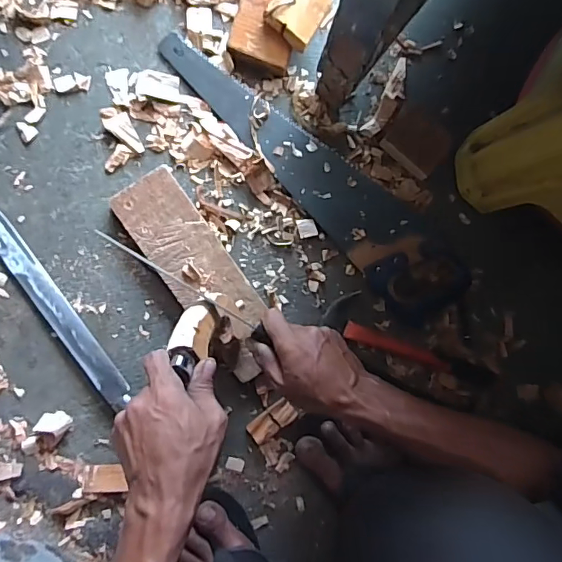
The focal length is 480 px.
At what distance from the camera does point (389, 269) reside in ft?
1.982

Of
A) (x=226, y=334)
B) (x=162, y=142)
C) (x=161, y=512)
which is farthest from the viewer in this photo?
(x=162, y=142)

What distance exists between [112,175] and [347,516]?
0.531 meters

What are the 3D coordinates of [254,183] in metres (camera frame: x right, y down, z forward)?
(-0.033, -0.124, 0.608)

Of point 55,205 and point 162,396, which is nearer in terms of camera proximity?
point 162,396

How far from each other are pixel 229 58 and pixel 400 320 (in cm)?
40.3

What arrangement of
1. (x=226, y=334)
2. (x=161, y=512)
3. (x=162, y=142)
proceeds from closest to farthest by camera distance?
(x=161, y=512)
(x=226, y=334)
(x=162, y=142)

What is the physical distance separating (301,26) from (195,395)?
436mm

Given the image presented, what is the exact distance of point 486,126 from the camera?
0.585 m

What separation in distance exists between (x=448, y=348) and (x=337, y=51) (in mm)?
401

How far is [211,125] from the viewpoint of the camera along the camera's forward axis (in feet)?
1.971

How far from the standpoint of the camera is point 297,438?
61.6 centimetres

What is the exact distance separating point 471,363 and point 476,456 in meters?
0.239

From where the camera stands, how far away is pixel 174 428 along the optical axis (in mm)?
397

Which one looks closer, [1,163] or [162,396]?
[162,396]

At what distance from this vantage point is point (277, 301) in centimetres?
61.7

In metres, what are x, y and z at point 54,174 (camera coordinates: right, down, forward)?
(-0.275, -0.130, 0.598)

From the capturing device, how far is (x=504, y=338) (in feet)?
2.095

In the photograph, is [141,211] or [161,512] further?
[141,211]

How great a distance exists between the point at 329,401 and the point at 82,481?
13.24 inches

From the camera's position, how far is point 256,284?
0.619 m

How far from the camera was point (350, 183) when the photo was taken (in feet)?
1.982

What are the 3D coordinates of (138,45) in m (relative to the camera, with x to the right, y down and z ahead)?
(-0.177, -0.294, 0.601)
